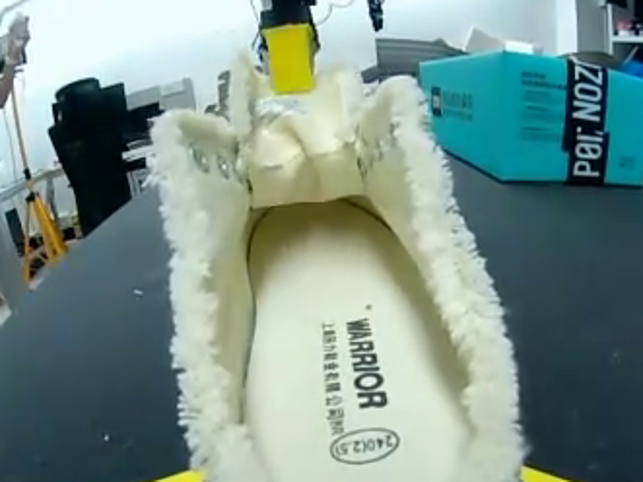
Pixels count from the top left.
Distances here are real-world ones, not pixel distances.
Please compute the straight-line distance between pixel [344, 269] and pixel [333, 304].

Approx. 0.016 metres.

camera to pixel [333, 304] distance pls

Approx. 0.121 metres.

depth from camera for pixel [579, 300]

Approx. 0.186 metres.

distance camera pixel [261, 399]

Approx. 0.094 metres.

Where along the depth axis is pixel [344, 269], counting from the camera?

Approx. 0.134 metres.

